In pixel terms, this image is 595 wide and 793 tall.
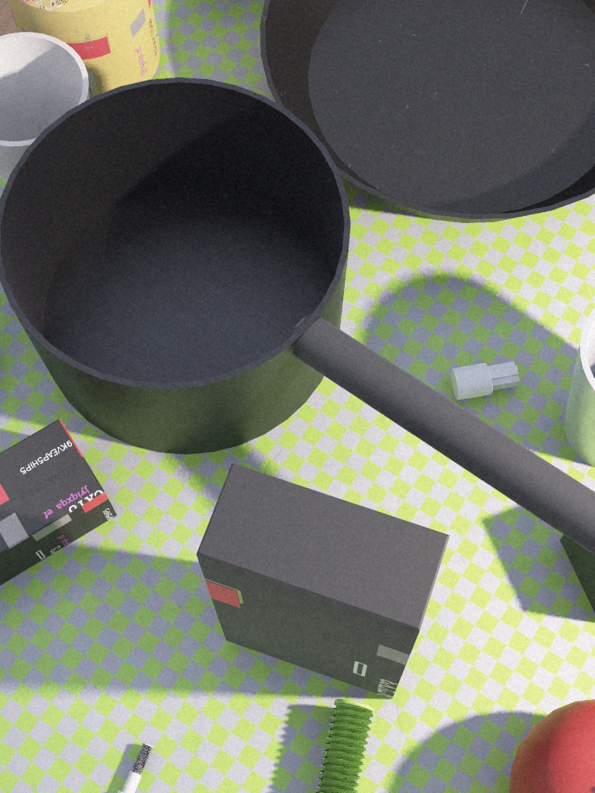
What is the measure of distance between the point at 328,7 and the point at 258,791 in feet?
1.488

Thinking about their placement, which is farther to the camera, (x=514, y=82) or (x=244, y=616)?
(x=514, y=82)

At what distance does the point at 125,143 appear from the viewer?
648 millimetres

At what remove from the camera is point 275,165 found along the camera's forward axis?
0.651m

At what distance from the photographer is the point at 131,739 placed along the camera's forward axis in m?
0.584

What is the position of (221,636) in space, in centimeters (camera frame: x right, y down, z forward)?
(-3.7, 11.8, 60.2)

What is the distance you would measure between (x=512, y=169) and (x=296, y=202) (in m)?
0.129

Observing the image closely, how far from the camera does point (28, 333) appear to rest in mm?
573

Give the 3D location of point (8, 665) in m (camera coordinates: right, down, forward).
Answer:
(-0.141, 0.132, 0.598)

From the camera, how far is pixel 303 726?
585mm

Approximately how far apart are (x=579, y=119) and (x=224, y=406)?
0.289m

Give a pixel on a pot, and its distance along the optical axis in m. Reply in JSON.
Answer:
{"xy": [214, 281], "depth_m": 0.672}

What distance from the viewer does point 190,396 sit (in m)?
0.560

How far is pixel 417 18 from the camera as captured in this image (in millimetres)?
738

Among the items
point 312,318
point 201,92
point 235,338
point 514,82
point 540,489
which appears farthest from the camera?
point 514,82

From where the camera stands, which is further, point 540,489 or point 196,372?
point 196,372

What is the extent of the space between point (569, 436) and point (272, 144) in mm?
216

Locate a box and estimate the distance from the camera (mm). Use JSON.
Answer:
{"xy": [318, 578], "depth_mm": 444}

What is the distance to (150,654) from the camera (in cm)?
59.9
